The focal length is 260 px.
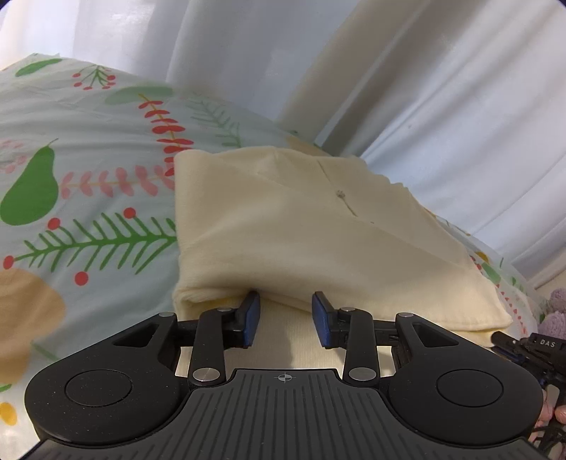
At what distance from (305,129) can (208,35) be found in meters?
0.189

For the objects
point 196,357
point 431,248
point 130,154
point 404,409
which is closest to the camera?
point 404,409

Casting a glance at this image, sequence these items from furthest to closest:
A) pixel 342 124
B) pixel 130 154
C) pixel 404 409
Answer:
pixel 342 124 > pixel 130 154 > pixel 404 409

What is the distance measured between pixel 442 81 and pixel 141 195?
38.5cm

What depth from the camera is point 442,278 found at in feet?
0.861

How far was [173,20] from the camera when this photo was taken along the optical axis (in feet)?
0.770

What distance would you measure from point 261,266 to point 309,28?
0.275 m

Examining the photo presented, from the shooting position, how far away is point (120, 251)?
15.0cm

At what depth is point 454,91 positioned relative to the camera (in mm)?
275

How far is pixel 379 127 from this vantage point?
1.149 feet

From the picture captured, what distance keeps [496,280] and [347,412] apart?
1.659 ft

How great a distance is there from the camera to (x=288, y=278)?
161mm

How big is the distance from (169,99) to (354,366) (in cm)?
31.2

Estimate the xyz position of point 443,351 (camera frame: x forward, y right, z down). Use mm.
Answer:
(63, 48, 35)

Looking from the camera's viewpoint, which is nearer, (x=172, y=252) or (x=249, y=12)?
(x=172, y=252)

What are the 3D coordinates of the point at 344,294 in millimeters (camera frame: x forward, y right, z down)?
(178, 42, 42)

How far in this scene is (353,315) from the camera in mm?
98

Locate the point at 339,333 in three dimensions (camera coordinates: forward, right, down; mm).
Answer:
(102, 23, 40)

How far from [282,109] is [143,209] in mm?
237

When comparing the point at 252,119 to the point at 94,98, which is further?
the point at 252,119

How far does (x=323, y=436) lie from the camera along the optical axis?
0.135 feet

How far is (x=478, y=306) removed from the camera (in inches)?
10.33

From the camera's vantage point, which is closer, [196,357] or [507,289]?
[196,357]
